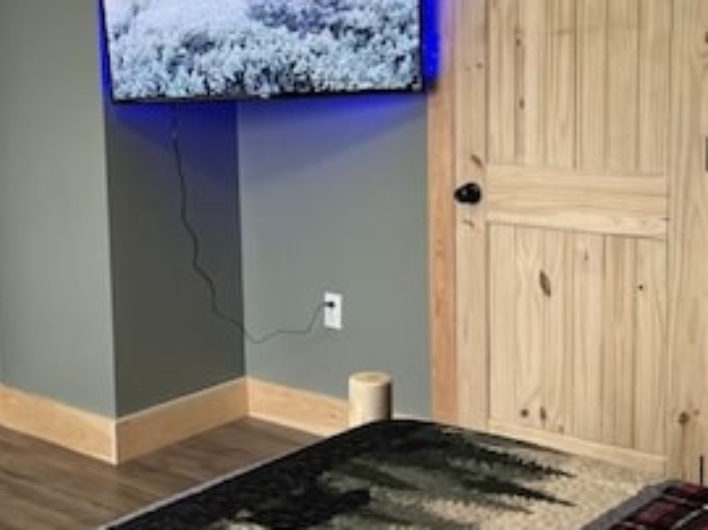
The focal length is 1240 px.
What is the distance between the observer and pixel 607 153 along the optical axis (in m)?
3.59

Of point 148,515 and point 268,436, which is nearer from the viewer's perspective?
point 148,515

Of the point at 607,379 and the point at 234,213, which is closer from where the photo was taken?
the point at 607,379

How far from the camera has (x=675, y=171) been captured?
3.47m

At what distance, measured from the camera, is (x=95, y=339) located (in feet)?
13.5

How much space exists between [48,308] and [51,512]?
82 centimetres

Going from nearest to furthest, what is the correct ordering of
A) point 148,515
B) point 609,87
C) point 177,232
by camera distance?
point 148,515 → point 609,87 → point 177,232

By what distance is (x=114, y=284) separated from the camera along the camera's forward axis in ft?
13.3

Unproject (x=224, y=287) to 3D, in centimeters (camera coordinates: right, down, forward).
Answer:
(-47, 8, 447)

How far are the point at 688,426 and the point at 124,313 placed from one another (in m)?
1.81

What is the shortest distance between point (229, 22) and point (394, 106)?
63 cm

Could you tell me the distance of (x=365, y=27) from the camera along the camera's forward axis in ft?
11.9

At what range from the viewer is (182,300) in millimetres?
4315

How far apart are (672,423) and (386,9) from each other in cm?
145

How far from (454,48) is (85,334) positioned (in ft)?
5.11

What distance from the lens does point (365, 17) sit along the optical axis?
364cm

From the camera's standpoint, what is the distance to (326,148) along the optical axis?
420 cm

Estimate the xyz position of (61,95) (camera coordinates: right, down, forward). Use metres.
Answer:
(-0.98, -0.56, 4.05)

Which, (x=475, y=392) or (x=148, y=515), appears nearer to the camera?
(x=148, y=515)

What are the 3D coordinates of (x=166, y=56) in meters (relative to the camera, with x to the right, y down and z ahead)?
(-0.58, -0.64, 3.76)

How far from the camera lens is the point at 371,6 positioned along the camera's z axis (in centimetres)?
363

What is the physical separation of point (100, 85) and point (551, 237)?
150 centimetres

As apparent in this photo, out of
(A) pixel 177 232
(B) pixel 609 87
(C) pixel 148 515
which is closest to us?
(C) pixel 148 515
